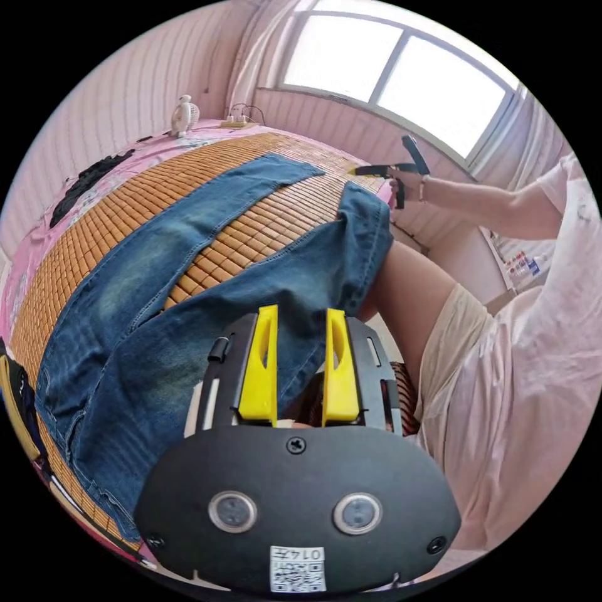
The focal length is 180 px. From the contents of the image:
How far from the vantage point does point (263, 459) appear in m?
0.041

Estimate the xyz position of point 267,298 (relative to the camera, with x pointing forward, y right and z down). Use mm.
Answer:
(266, -56, -14)

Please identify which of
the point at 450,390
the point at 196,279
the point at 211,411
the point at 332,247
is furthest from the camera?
the point at 332,247

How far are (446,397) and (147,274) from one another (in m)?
0.544

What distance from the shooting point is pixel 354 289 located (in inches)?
11.57

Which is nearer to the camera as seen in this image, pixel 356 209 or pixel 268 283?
pixel 268 283

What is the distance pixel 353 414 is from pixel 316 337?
0.205m

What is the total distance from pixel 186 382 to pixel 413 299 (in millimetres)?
404

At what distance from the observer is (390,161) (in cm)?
102.7

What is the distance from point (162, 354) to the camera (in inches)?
7.53

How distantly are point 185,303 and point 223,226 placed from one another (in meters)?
0.203

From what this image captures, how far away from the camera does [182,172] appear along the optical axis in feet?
1.386

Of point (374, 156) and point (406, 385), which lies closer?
point (406, 385)

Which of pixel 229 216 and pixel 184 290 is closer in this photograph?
pixel 184 290

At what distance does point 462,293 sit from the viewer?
0.256 metres

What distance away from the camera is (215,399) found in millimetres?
62

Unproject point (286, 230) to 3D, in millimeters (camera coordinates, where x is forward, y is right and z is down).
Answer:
(372, -39, -171)

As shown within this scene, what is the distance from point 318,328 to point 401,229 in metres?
1.718

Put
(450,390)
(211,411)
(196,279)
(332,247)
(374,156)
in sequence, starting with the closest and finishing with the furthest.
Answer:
(211,411), (450,390), (196,279), (332,247), (374,156)

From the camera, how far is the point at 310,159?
0.634 m

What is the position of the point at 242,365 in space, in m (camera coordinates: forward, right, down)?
(0.077, -0.029, 0.027)

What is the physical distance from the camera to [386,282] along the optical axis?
0.355m

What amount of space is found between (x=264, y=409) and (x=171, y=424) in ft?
0.711
